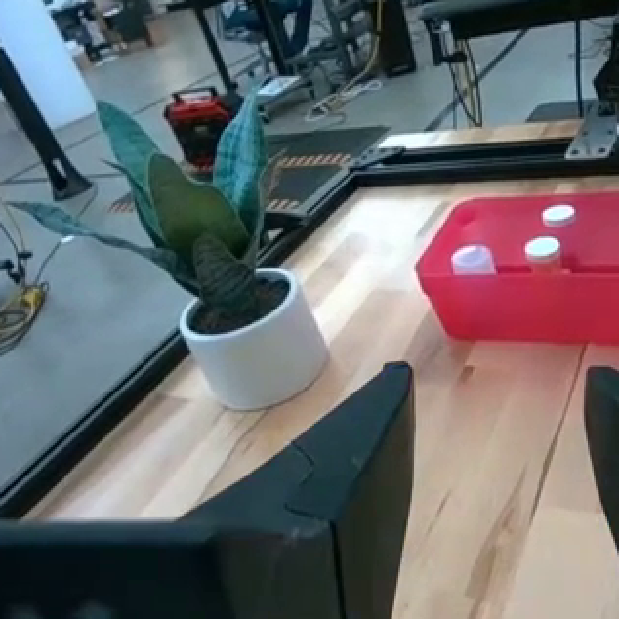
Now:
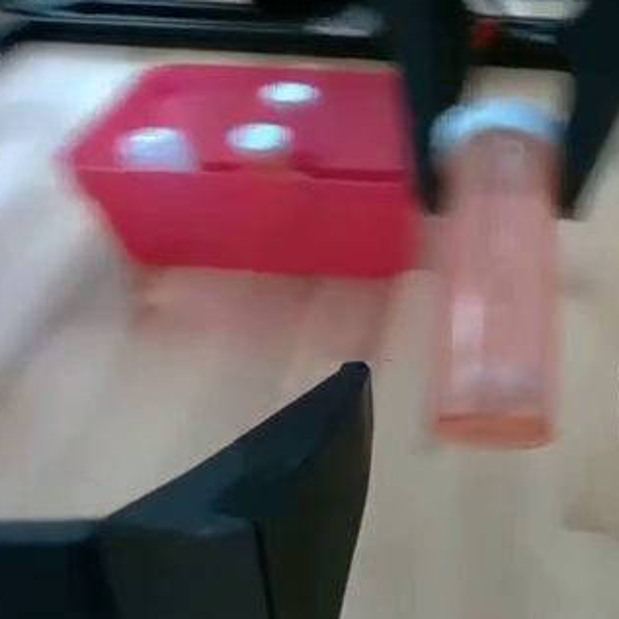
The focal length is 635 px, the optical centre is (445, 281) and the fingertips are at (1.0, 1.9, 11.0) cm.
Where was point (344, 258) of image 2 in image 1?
[605, 331]
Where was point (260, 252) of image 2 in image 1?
[543, 329]
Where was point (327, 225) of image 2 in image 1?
[593, 307]
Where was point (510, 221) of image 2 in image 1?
out of view
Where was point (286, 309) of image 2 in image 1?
[564, 370]
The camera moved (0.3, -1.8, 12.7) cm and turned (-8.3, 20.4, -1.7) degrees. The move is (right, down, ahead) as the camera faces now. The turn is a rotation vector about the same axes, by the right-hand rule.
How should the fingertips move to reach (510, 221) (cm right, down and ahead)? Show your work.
Match in image 1: out of view, so can't triangulate
Depth ~ 11.3 cm
Right of the camera = (x - centre x) * depth / focal length = (510 - 445) * 11.3 / 635 = 1.2 cm
Down from the camera = (y - centre y) * depth / focal length = (221 - 281) * 11.3 / 635 = -1.1 cm
From the fingertips = (right, down, depth) - fingertips = (1.2, -1.1, 11.3) - (1.0, 1.9, 11.0) = (0.2, -3.0, 0.3) cm
Would the fingertips close on that exact spot? no
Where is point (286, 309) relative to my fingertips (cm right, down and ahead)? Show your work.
Match in image 1: (564, 370)
Lens distortion: small
Without the rotation = (564, 370) rotated by (8.3, -20.4, 1.7) degrees = (334, 276)
Shift in x = 334 - 286 = 48 px
Pixels from centre = 334 - 445 = -111 px
Depth = (focal length * move right - pixels from centre * move ahead) / shift = (635 * 0.3 - (-111) * 12.7) / 48 = (190.5 - (-1409.7)) / 48 = 1600.2 / 48 = 33.3 cm
Right of the camera = (x - centre x) * depth / focal length = (286 - 445) * 33.3 / 635 = -8.3 cm
Down from the camera = (y - centre y) * depth / focal length = (309 - 281) * 33.3 / 635 = 1.5 cm
From the fingertips = (right, down, depth) - fingertips = (-8.3, 1.5, 33.3) - (1.0, 1.9, 11.0) = (-9.3, -0.4, 22.3) cm
Would the fingertips close on that exact spot? no
